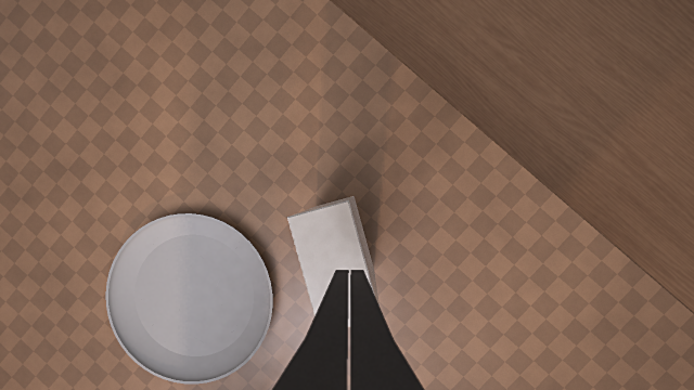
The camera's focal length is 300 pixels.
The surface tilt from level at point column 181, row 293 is 0 degrees.
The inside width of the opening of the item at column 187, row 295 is 161 mm.
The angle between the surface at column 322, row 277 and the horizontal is 0 degrees.
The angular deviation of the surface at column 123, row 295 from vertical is 69 degrees.
